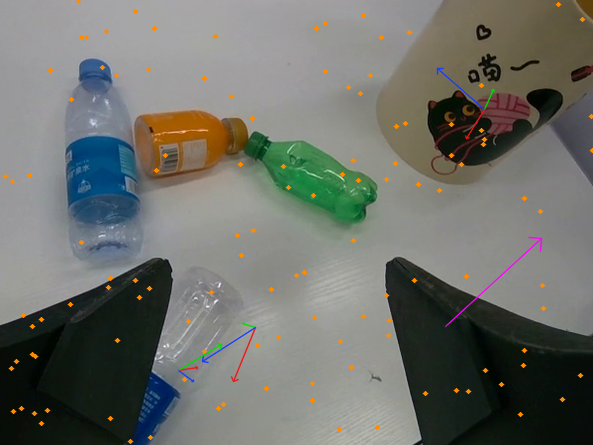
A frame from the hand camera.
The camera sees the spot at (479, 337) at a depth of 7.7 centimeters.
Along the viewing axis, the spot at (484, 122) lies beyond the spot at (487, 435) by 36.9 centimeters.
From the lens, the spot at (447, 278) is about 48.5 centimeters away.
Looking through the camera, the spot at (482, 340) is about 7.6 centimeters away.
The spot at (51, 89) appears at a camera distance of 43.8 centimeters.
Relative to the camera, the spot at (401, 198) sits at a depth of 51.9 centimeters.
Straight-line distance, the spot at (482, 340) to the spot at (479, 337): 0.1 centimeters.
